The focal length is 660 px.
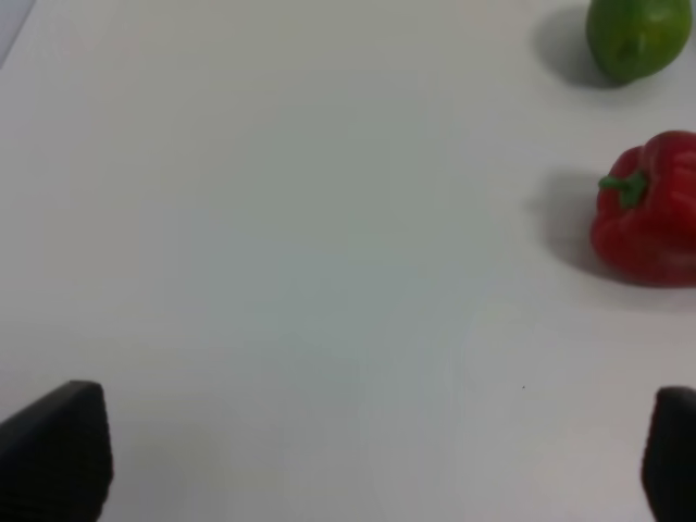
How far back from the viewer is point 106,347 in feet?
1.278

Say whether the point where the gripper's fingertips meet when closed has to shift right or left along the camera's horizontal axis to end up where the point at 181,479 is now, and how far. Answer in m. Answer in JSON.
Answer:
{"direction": "left", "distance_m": 0.094}

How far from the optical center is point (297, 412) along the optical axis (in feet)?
1.209

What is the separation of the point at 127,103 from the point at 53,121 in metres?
0.053

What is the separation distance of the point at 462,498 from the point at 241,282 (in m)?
0.181

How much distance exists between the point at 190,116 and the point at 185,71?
0.149 feet

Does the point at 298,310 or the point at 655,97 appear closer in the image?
the point at 298,310

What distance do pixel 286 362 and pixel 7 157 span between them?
252 millimetres

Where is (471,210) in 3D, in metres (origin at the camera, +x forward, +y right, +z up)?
(0.439, 0.078, 0.036)

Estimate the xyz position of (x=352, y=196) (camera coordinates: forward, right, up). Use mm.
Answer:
(445, -1, 47)

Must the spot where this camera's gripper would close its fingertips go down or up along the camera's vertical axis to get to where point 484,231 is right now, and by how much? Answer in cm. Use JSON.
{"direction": "up", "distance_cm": 5.2}

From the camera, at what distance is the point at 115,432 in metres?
0.363

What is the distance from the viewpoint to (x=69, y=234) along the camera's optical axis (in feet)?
1.411

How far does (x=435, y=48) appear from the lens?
514 mm

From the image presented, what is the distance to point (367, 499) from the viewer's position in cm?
34.4

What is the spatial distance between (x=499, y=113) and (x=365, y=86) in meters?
0.101

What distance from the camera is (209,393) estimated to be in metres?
0.375

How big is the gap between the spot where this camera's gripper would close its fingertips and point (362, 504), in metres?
0.238

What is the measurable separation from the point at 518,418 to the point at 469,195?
154mm

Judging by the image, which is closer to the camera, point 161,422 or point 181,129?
point 161,422

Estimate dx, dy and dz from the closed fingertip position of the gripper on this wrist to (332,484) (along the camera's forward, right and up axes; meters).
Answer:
(0.224, -0.015, -0.085)

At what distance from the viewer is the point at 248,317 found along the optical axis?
400 mm

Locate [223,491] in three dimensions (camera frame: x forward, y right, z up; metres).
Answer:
(0.346, -0.068, -0.118)

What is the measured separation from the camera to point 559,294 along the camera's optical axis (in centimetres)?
40.7

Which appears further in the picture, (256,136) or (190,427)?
(256,136)
